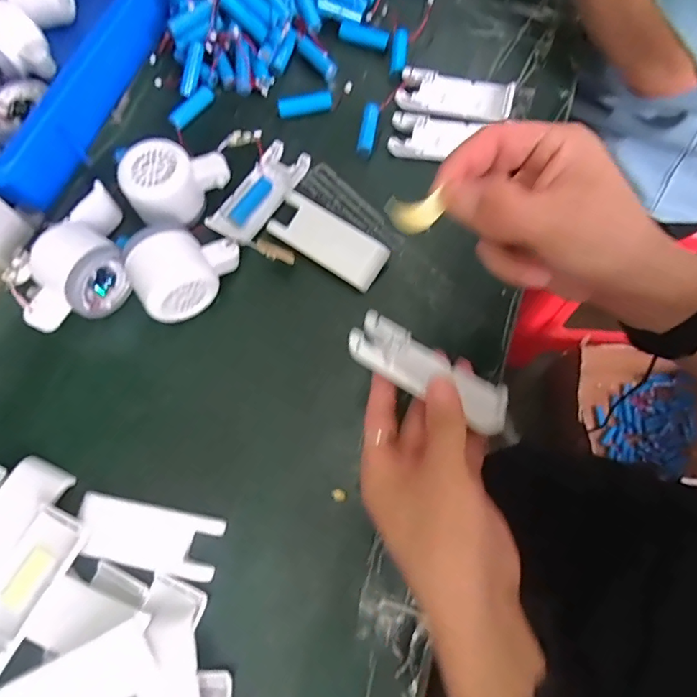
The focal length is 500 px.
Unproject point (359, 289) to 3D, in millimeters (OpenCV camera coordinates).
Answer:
(9, -48, 400)

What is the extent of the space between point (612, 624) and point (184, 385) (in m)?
0.36

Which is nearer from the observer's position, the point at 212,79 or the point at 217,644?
the point at 217,644

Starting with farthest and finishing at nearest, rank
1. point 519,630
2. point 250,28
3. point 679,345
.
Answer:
point 250,28 > point 679,345 > point 519,630

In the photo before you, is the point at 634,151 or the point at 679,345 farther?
the point at 634,151

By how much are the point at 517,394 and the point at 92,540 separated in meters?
0.98

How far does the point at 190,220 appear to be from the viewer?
0.43 metres

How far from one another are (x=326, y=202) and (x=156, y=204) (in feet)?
0.47

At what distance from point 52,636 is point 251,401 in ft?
0.65

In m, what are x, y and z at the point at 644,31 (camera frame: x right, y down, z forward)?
(0.241, -0.257, 0.405)

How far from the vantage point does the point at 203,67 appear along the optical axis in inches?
19.14

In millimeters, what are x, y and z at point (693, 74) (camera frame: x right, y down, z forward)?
(287, -228, 415)

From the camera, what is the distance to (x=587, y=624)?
13.96 inches

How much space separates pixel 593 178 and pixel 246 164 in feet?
0.94

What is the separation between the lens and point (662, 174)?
0.58m

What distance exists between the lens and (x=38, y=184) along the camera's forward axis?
1.396ft

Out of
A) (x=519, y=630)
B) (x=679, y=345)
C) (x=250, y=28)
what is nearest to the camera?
(x=519, y=630)

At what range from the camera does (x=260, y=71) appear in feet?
1.58

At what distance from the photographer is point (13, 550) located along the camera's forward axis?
329 millimetres

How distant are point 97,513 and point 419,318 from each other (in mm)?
274

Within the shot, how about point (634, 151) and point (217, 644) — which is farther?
point (634, 151)

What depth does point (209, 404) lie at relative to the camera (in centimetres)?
40.1

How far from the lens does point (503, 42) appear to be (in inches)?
20.04
